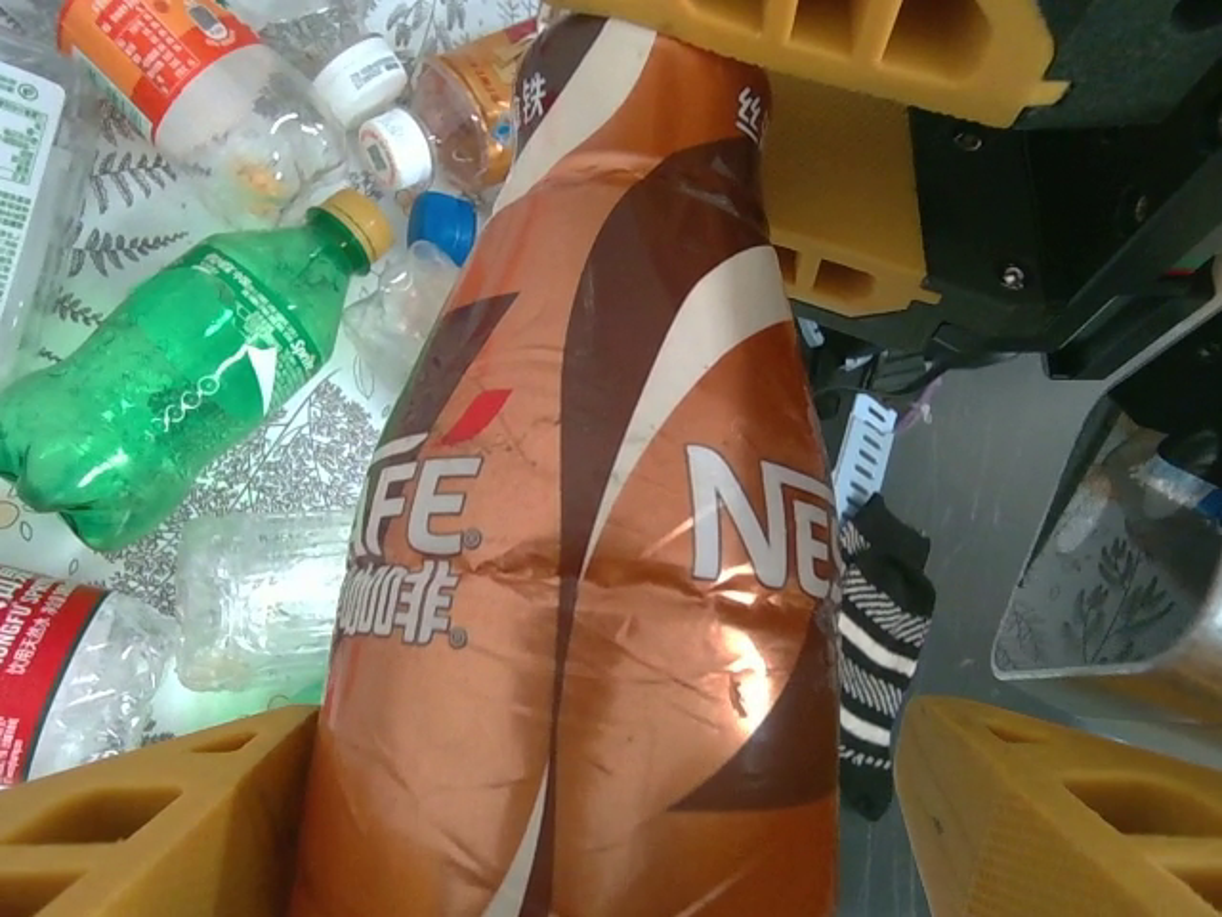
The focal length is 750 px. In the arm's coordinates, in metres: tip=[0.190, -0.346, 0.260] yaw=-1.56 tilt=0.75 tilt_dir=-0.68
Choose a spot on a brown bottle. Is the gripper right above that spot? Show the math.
Brown bottle: pixel (590, 574)
Spot straight below the gripper: (618, 738)
Gap right in the image ~ -0.016 m
Gap up in the image ~ 0.021 m
Image right, in the arm's axes = (cos(yaw), sin(yaw)) = (cos(-1.56), sin(-1.56)) = (0.011, -1.000)
Image up, in the arm's axes = (-sin(yaw), cos(yaw)) = (1.000, 0.011)
Move = gap right * image right + gap up * image up = -0.016 * (0.011, -1.000) + 0.021 * (1.000, 0.011) = (0.021, 0.016) m
Target = tip + move = (0.190, -0.346) + (0.021, 0.016) = (0.211, -0.330) m
Distance to move = sqrt(0.021**2 + 0.016**2) = 0.026 m
Lined up (within 0.02 m)? 0.026 >= 0.02, so no
